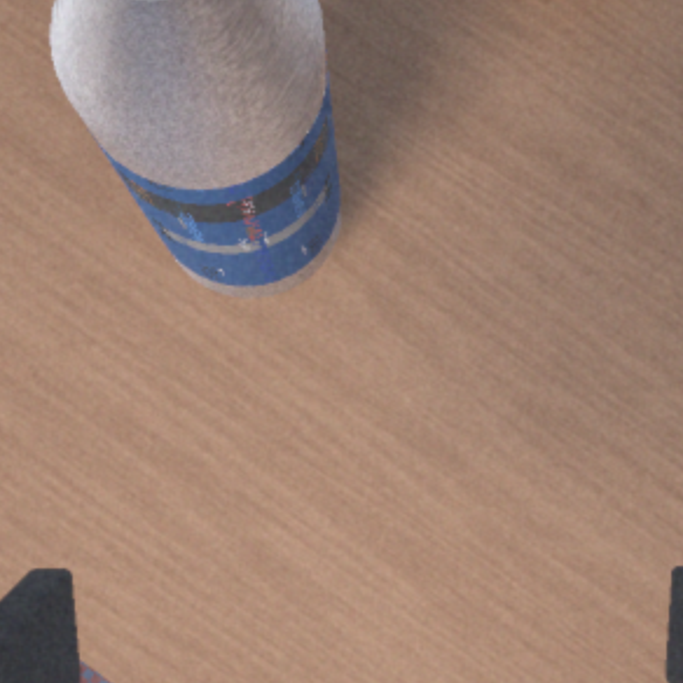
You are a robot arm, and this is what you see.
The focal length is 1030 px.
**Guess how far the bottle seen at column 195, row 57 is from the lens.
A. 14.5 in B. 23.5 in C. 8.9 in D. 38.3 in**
C.

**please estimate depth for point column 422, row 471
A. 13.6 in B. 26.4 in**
A.

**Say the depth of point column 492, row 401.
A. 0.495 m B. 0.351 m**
B.

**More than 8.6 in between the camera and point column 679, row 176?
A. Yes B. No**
A.

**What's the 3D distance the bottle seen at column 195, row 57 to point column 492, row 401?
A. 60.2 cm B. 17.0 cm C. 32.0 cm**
B.

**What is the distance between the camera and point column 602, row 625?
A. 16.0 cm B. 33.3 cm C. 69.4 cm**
B.

